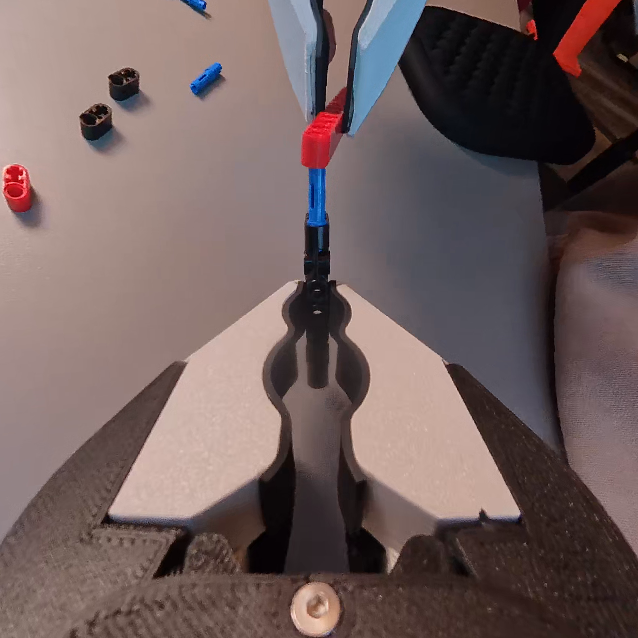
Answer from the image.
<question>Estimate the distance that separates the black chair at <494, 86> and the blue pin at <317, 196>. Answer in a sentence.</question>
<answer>The straight-line distance between the black chair at <494, 86> and the blue pin at <317, 196> is 25.2 cm.</answer>
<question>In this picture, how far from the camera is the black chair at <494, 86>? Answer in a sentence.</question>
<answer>The black chair at <494, 86> has a depth from the camera of 29.7 cm.</answer>
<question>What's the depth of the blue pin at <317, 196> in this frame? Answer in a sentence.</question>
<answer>In this image, the depth of the blue pin at <317, 196> is roughly 12.0 cm.</answer>
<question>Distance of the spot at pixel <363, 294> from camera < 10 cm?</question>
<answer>no</answer>
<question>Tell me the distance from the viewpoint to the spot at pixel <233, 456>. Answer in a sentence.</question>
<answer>From the lens, the spot at pixel <233, 456> is about 7.3 cm away.</answer>
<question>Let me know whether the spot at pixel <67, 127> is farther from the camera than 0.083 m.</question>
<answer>yes</answer>
